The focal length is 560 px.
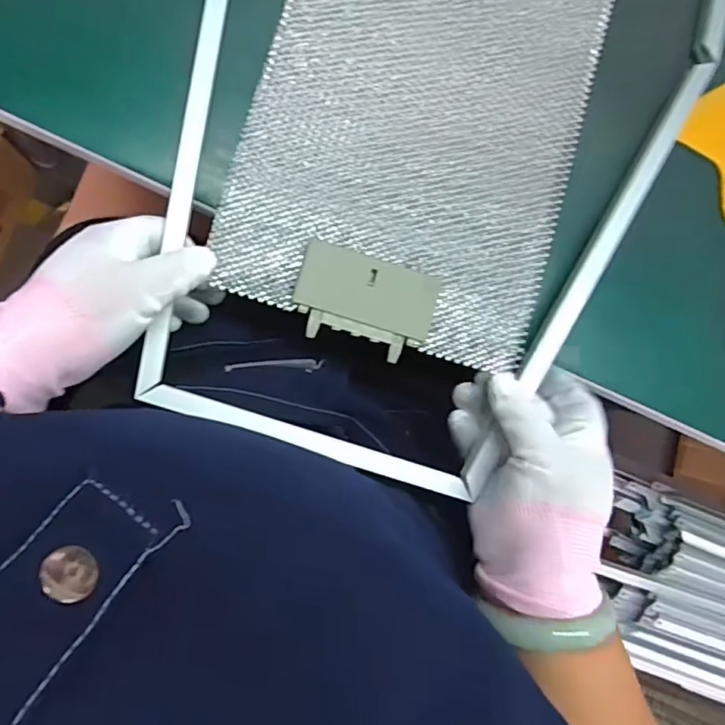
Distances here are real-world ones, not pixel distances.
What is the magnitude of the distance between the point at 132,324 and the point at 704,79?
0.40m

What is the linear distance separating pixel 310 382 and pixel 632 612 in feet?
1.22

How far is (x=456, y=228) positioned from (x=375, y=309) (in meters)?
0.07

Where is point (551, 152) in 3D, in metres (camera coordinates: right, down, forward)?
(0.117, -0.135, 0.363)

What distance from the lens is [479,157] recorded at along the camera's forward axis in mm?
360

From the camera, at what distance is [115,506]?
0.517ft

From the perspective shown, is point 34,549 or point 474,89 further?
point 474,89

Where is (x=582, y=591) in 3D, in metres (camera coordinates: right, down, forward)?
(0.108, 0.114, 0.313)

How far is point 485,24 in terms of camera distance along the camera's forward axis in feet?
1.19

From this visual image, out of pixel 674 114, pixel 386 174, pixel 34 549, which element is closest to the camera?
pixel 34 549

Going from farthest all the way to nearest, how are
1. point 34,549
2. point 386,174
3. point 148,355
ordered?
point 386,174, point 148,355, point 34,549

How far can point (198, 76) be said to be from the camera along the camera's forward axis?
1.004 ft

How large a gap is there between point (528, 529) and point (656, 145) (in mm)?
263

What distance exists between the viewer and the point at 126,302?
26.7cm

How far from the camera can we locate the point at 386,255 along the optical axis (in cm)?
34.7

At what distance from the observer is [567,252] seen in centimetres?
39.5

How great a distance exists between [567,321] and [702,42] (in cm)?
22.4

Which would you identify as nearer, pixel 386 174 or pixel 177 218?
pixel 177 218

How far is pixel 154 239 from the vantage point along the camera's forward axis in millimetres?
302

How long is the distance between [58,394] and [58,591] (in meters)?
0.17

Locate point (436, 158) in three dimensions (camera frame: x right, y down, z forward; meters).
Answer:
(0.045, -0.130, 0.354)

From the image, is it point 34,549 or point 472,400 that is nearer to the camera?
point 34,549

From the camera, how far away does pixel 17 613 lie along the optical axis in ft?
0.43
